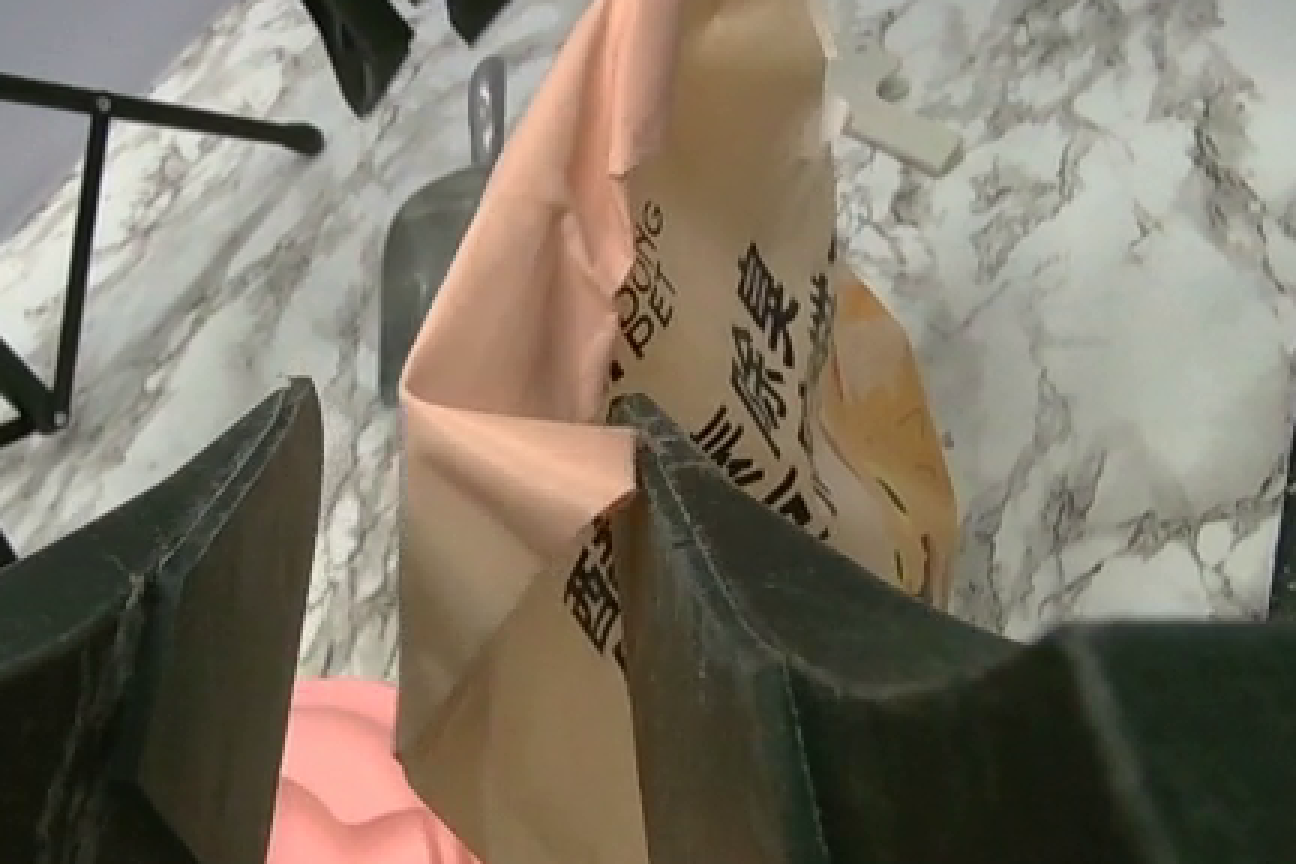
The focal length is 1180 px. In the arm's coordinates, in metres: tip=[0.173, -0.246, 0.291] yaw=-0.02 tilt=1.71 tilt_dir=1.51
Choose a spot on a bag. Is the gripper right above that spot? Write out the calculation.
Bag: pixel (715, 223)
Going straight down, the gripper lands at: (461, 423)
Offset right in the image ≈ 0.033 m
Offset up in the image ≈ 0.080 m
Image right, in the arm's axes = (cos(yaw), sin(yaw)) = (cos(-0.02), sin(-0.02)) = (1.000, -0.020)
Image up, in the arm's axes = (-sin(yaw), cos(yaw)) = (0.020, 1.000)
Move = offset right × image right + offset up × image up = 0.033 × (1.000, -0.020) + 0.080 × (0.020, 1.000) = (0.035, 0.079) m
Goal = tip + move = (0.173, -0.246) + (0.035, 0.079) = (0.208, -0.167) m
Length of the move = √(0.035² + 0.079²) = 0.086 m
Lined up (within 0.02 m)? 0.086 ≥ 0.02, so no
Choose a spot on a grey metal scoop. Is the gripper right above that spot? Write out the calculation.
Grey metal scoop: pixel (427, 229)
Going straight down, the gripper lands at: (461, 423)
Offset right in the image ≈ -0.116 m
Offset up in the image ≈ 0.345 m
Image right, in the arm's axes = (cos(yaw), sin(yaw)) = (cos(-0.02), sin(-0.02)) = (1.000, -0.020)
Image up, in the arm's axes = (-sin(yaw), cos(yaw)) = (0.020, 1.000)
Move = offset right × image right + offset up × image up = -0.116 × (1.000, -0.020) + 0.345 × (0.020, 1.000) = (-0.109, 0.347) m
Goal = tip + move = (0.173, -0.246) + (-0.109, 0.347) = (0.064, 0.101) m
Length of the move = √((-0.109)² + 0.347²) = 0.364 m
Lined up (within 0.02 m)? 0.364 ≥ 0.02, so no
